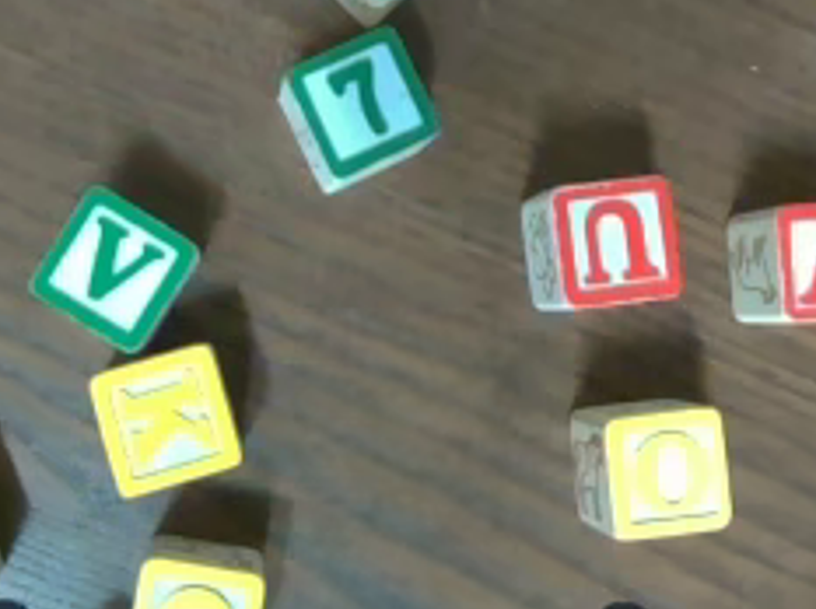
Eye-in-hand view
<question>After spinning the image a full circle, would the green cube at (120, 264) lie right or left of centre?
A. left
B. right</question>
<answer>A. left</answer>
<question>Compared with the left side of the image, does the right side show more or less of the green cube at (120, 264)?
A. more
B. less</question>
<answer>B. less</answer>
